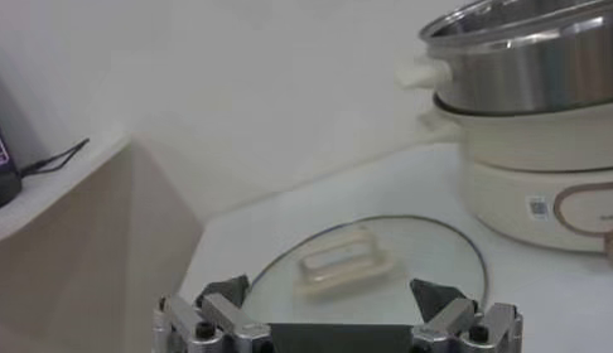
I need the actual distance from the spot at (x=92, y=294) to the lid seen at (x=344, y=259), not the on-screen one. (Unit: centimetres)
Just about 67.5 cm.
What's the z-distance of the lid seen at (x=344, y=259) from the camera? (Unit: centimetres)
Depth: 44.0 cm.
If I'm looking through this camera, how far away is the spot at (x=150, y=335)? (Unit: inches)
Close to 36.0 in.
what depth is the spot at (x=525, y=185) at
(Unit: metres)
0.370 m.
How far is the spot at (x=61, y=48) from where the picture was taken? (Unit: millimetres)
The camera is 696 mm from the spot at (x=61, y=48).
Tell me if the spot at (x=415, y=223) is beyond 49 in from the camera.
Nope.
